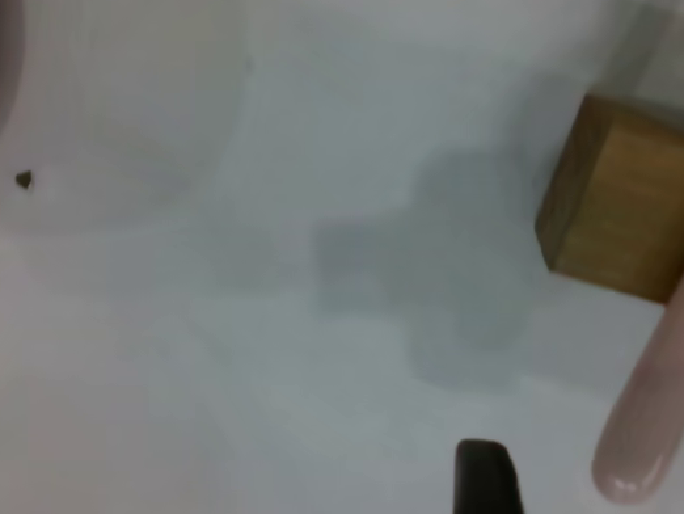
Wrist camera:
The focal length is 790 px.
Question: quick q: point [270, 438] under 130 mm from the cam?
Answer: No

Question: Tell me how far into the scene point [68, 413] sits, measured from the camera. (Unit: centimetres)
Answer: Approximately 21.8 cm

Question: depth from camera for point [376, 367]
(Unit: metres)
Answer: Approximately 0.203 m

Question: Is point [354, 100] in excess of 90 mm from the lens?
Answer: Yes

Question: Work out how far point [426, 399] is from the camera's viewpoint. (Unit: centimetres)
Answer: Approximately 20.4 cm

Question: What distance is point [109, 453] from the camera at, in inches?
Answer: Approximately 8.7 in

